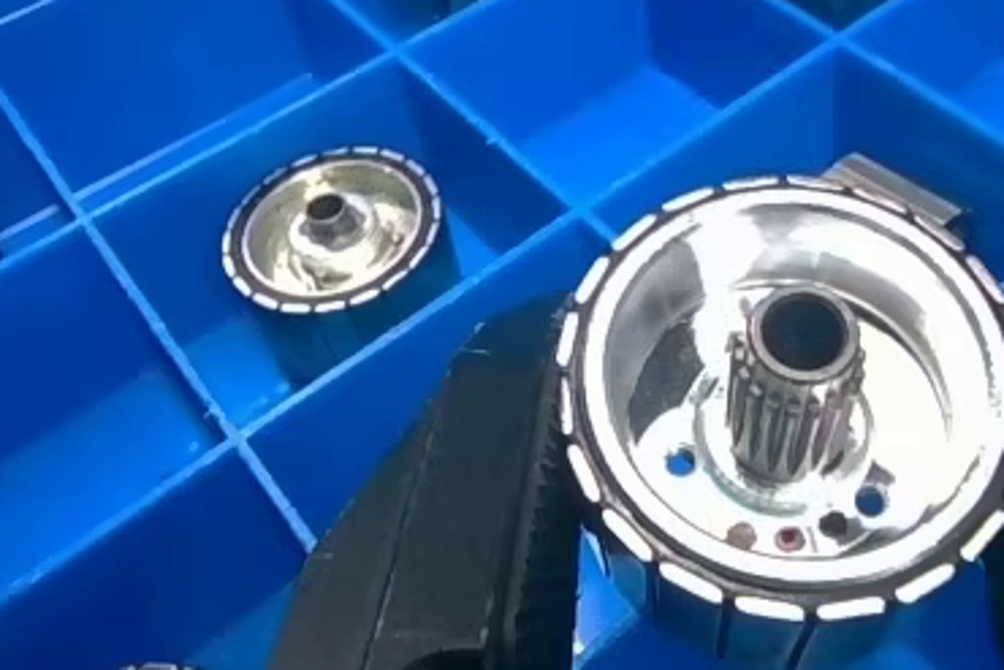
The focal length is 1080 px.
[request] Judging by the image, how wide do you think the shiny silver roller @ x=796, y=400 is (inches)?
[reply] 1.4 in
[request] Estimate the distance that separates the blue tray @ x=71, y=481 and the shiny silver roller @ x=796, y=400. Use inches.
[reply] 5.7 in
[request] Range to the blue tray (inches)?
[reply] 6.8 in
